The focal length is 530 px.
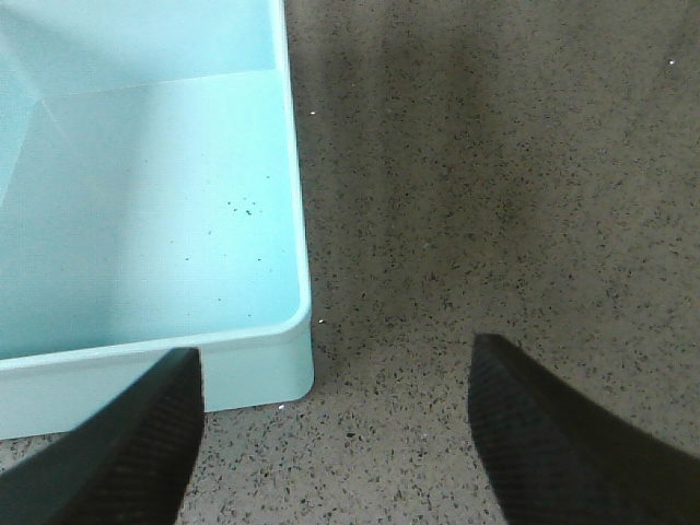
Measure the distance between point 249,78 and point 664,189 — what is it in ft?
1.095

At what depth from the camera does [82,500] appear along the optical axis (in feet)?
0.213

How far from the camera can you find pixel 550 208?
36.7 centimetres

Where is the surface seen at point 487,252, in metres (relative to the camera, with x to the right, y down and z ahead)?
(0.089, 0.009, 0.349)

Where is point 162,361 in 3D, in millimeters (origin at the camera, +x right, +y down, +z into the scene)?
(-36, 23, 103)

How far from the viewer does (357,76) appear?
46.4 cm

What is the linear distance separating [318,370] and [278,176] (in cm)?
15.2

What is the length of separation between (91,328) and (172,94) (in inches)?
8.65

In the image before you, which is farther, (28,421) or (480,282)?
(480,282)

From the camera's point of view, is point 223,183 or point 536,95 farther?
point 536,95

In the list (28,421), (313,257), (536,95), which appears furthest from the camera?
(536,95)

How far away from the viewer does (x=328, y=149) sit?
41.4cm

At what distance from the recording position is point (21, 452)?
11.47 inches

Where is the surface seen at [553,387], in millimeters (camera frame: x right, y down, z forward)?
(33, 25, 89)

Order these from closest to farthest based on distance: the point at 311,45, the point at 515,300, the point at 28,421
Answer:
the point at 28,421 < the point at 515,300 < the point at 311,45

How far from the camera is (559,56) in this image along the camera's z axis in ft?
1.510

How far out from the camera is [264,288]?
339 millimetres

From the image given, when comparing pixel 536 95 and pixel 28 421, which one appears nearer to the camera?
pixel 28 421

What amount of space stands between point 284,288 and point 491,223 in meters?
0.145

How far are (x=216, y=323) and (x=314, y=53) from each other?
276 millimetres

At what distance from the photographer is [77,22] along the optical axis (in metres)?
0.421

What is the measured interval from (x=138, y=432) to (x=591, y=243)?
0.327 meters

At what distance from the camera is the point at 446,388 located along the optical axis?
29.9 centimetres
